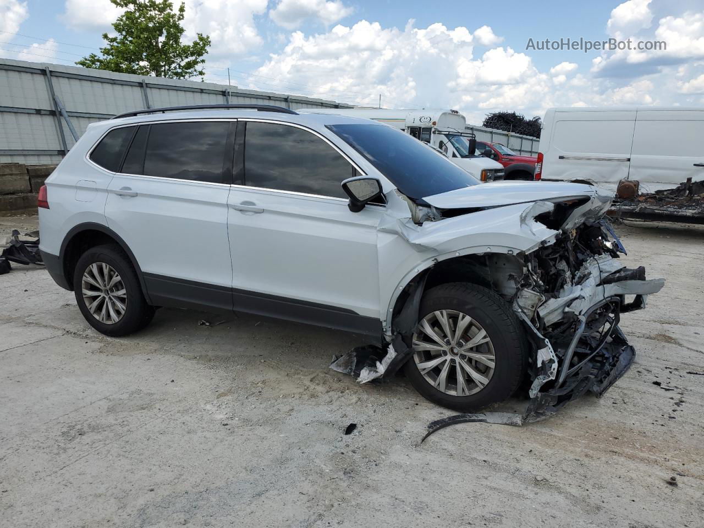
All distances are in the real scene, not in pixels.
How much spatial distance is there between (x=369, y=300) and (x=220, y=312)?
4.33 ft

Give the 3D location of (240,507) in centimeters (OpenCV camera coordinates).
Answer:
(-53, 116, 250)

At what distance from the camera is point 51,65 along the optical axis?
1235 cm

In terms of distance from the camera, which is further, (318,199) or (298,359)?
(298,359)

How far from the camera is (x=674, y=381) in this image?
148 inches

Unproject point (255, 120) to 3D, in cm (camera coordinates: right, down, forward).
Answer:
(-73, -108, 395)

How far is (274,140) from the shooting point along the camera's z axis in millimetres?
3852

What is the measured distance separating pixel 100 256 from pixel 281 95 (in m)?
15.6

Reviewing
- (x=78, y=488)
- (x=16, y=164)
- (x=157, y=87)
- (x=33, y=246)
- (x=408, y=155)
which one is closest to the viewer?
(x=78, y=488)

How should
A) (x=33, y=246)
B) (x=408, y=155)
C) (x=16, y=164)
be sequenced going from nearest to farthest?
(x=408, y=155) < (x=33, y=246) < (x=16, y=164)

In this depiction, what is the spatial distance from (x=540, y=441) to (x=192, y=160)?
125 inches

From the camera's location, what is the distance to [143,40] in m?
27.5

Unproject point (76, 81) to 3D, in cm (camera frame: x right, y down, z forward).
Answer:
(-682, -452, 1301)

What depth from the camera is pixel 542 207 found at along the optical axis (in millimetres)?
3176

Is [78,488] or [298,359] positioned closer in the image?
[78,488]

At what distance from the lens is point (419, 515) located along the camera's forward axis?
2.44m

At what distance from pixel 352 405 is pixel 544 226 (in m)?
1.67

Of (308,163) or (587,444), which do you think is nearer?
(587,444)

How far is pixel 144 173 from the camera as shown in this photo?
436cm

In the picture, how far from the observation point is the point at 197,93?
16094 mm

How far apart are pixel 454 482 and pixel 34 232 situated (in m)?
7.22

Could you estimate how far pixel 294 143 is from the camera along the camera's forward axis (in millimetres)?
3779

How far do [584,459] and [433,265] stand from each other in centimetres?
137
